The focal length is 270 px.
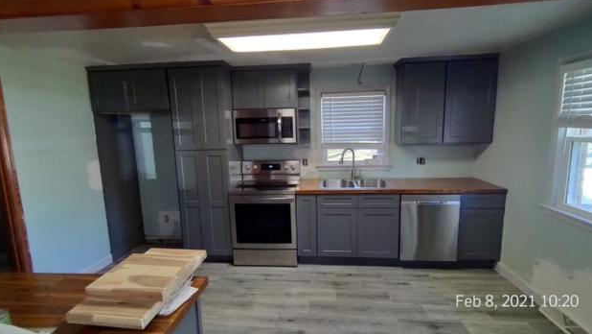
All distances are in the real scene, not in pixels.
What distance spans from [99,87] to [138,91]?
0.46m

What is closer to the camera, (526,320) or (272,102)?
(526,320)

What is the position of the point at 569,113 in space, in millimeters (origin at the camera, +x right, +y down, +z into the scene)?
(2092, -406, 2072)

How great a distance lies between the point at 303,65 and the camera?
3110 millimetres

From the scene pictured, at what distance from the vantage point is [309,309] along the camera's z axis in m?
2.39

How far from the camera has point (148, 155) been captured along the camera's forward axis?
3803 millimetres

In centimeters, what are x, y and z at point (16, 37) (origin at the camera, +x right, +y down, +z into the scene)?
(-214, -99, 211)

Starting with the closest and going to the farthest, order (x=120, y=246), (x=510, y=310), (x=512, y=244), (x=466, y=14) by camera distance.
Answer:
(x=466, y=14)
(x=510, y=310)
(x=512, y=244)
(x=120, y=246)

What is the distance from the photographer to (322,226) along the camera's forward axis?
10.2ft

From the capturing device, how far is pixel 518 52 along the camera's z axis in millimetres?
2614

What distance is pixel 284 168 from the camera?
11.6ft

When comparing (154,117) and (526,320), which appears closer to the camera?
(526,320)

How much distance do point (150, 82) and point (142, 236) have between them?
2.19 m

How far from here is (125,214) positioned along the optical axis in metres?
3.59

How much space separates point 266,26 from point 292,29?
0.17 metres

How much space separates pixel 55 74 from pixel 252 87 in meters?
1.94

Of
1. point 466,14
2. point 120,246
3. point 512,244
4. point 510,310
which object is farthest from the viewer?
point 120,246

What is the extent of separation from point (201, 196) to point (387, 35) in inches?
99.2

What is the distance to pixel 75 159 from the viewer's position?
9.55 ft

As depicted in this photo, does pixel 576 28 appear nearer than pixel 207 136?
Yes

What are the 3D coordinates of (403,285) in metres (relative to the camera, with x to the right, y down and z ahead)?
(1.08, 1.19, 2.72)

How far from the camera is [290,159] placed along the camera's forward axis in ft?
11.8

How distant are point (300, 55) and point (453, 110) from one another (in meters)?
1.81
